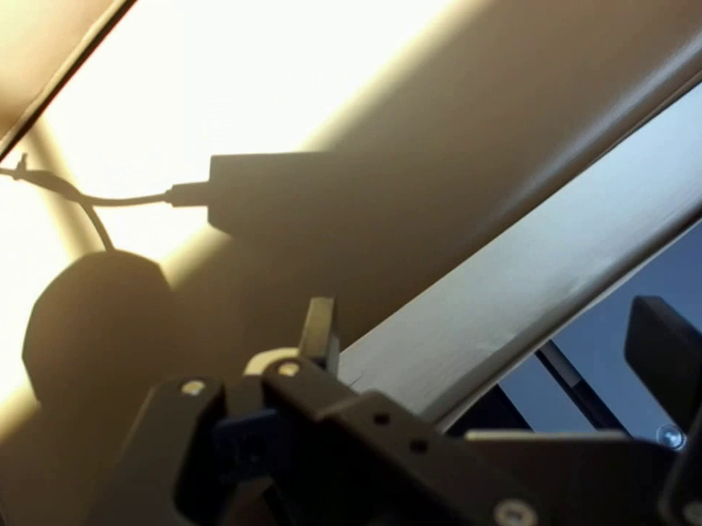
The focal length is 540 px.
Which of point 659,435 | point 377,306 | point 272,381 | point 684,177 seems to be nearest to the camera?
point 272,381

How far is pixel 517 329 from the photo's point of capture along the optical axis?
0.199 m

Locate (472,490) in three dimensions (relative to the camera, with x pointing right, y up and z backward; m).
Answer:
(0.016, -0.031, -0.071)

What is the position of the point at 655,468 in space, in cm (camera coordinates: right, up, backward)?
(5.0, -3.4, -8.5)

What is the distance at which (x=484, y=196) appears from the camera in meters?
0.236

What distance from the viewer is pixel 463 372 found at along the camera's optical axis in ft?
0.663

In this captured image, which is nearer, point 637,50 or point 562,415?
point 637,50

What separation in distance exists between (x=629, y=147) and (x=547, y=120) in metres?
0.037

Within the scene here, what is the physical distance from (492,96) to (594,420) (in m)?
1.410

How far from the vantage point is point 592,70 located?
8.64 inches

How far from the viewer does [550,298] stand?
197mm

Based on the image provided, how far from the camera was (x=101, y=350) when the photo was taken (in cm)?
29.4

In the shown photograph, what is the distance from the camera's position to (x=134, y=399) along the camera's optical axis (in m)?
0.290

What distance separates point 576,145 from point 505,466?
0.177 m

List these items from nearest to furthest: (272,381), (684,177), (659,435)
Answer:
(272,381)
(684,177)
(659,435)

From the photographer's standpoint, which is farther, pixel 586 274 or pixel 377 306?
pixel 377 306

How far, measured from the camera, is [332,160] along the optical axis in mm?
254

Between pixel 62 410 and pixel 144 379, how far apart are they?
5.6cm

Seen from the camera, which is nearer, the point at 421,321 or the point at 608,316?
the point at 421,321

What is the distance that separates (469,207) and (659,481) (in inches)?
6.62

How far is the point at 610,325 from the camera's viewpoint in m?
1.346

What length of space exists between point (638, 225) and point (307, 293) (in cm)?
14.7

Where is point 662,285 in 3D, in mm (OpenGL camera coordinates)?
(753, -54, -1250)
